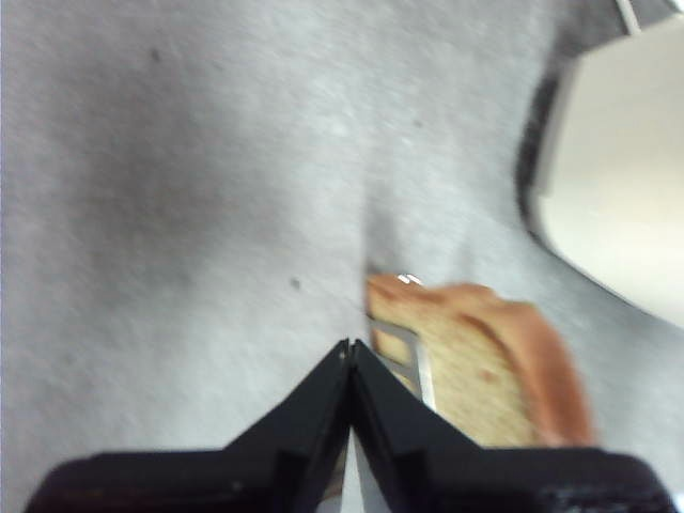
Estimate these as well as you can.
What's the z-distance of point (569, 78) from the camera? (in centimeters) Return JSON.
Answer:
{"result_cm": 31.6}
Guess how far point (512, 357) is from the lens. (in centimeters) Return JSON.
Answer:
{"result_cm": 14.6}
What depth would a depth sensor at the camera report for point (368, 487)? (in centimeters) Return JSON.
Answer:
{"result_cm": 10.0}
Point (78, 347) nearer to the lens than point (592, 18)? Return JSON.
Answer:
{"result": true}
